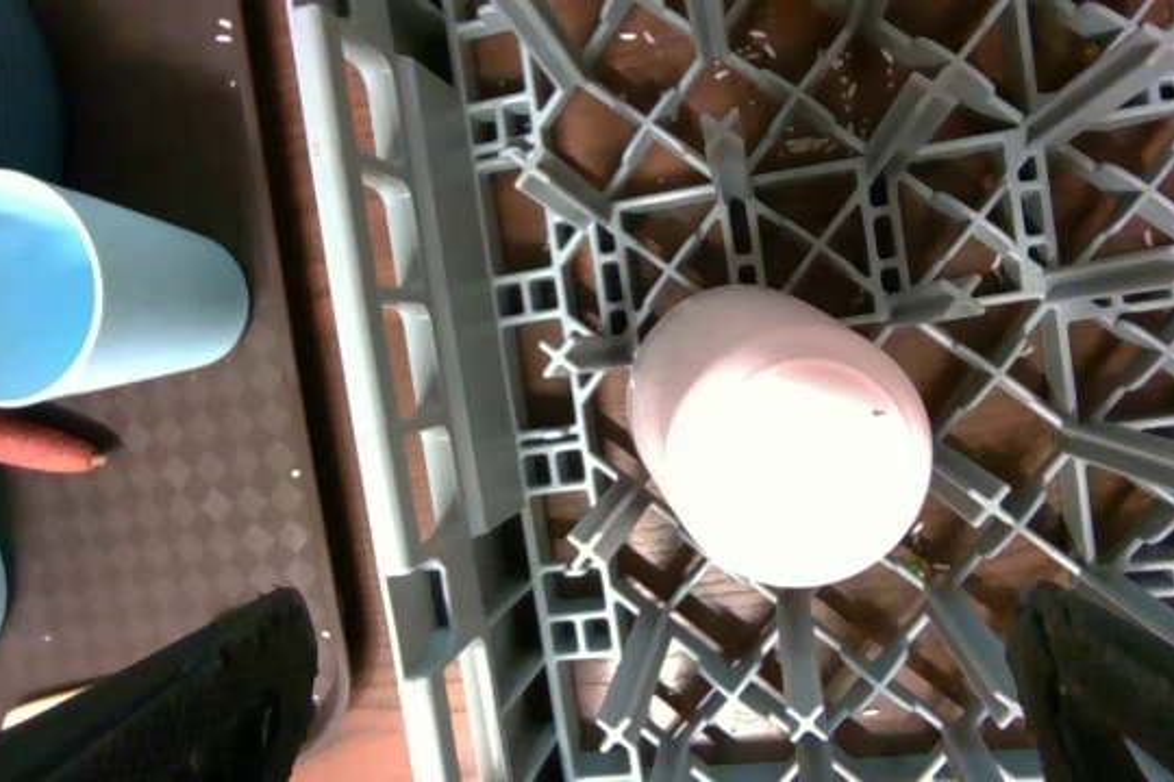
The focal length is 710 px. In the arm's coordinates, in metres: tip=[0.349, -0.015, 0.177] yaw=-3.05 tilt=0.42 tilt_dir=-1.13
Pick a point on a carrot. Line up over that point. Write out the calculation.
Carrot: at (5, 442)
Spot straight below the gripper: (696, 524)
Error right in the image: about -0.314 m
Error up in the image: about 0.002 m
Image right, in the arm's axes = (cos(yaw), sin(yaw)) = (cos(-3.05), sin(-3.05)) = (-0.996, -0.091)
Image up, in the arm's axes = (-sin(yaw), cos(yaw)) = (0.091, -0.996)
Move = error right * image right + error up * image up = -0.314 * (-0.996, -0.091) + 0.002 * (0.091, -0.996) = (0.313, 0.027) m
New position = tip + move = (0.349, -0.015) + (0.313, 0.027) = (0.662, 0.012) m
Distance to move = sqrt(0.313^2 + 0.027^2) = 0.314 m
Lined up already (within 0.02 m)? 0.314 >= 0.02, so no
